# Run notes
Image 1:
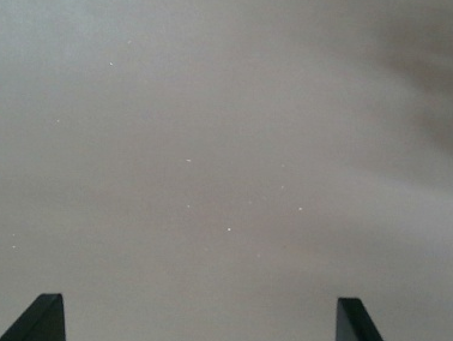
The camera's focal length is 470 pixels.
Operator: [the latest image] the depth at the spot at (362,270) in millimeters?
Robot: 593 millimeters
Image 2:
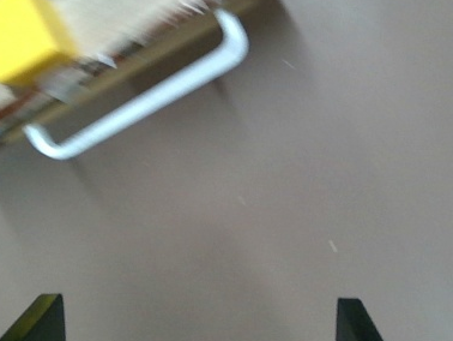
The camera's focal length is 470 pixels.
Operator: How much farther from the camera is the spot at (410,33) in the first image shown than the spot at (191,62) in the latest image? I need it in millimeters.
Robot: 84 millimeters
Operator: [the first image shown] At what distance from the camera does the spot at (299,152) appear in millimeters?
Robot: 570 millimeters
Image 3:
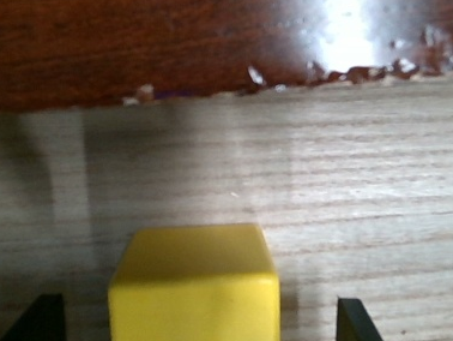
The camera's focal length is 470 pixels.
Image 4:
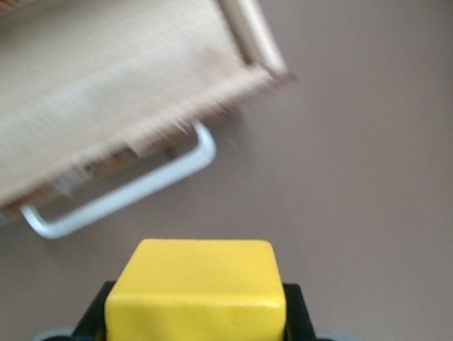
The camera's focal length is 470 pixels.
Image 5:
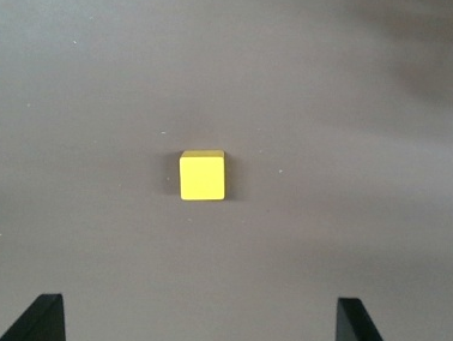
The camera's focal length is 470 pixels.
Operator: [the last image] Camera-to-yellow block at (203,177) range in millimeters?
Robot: 523 millimeters
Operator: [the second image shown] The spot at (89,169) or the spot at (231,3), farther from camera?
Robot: The spot at (89,169)
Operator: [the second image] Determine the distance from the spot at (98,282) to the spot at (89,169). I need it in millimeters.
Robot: 119 millimeters
